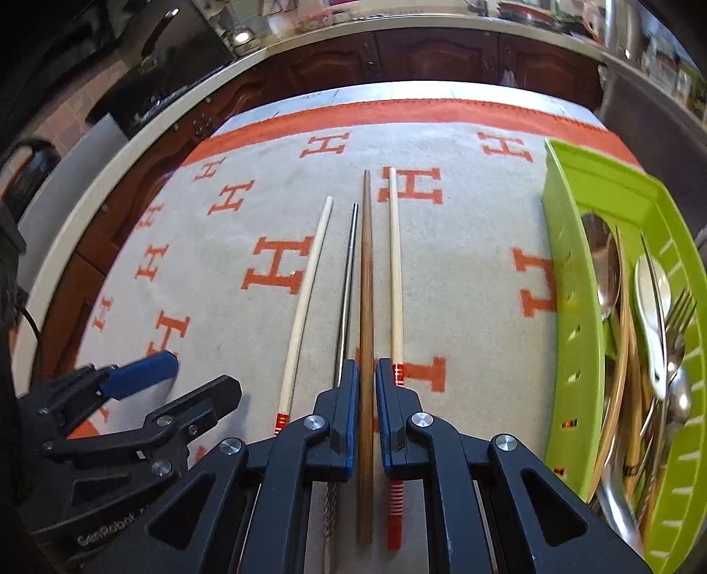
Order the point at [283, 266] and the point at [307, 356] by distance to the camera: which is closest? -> In the depth comparison of the point at [283, 266] and the point at [307, 356], the closer one is the point at [307, 356].
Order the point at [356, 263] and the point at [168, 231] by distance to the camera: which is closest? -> In the depth comparison of the point at [356, 263] and the point at [168, 231], the closer one is the point at [356, 263].
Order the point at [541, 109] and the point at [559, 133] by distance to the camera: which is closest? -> In the depth comparison of the point at [541, 109] and the point at [559, 133], the closer one is the point at [559, 133].
